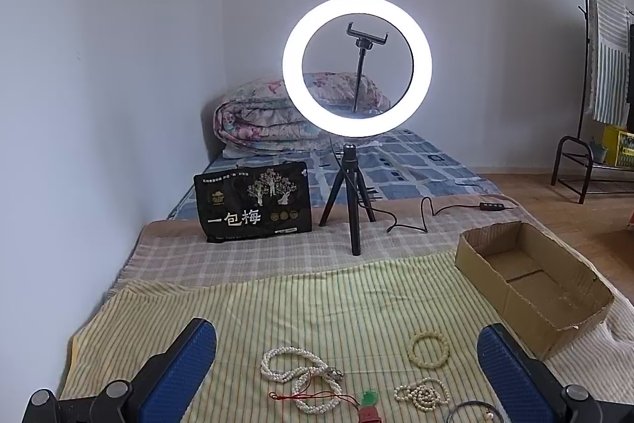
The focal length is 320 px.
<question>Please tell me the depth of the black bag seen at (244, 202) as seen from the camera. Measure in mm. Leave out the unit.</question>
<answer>616</answer>
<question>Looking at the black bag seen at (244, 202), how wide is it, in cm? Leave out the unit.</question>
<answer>14.5</answer>
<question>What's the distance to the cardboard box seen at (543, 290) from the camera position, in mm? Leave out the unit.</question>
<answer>457</answer>
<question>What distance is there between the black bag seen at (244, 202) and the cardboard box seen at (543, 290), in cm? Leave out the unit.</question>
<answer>58.6</answer>
